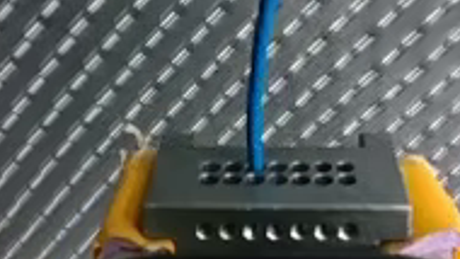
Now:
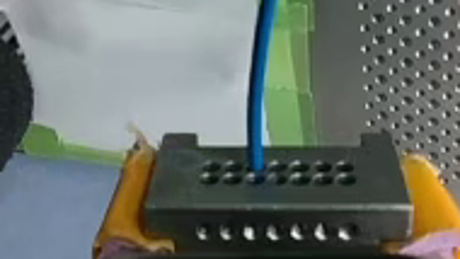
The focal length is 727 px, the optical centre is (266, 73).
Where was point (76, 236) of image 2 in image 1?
out of view
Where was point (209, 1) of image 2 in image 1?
out of view
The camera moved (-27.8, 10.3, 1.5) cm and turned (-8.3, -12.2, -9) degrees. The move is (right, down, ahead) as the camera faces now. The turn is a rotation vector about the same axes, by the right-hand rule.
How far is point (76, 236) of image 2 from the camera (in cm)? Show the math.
In image 1: out of view, so can't triangulate
Depth ≈ 85.8 cm
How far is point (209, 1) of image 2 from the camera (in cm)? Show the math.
In image 1: out of view, so can't triangulate
Depth ≈ 56.4 cm
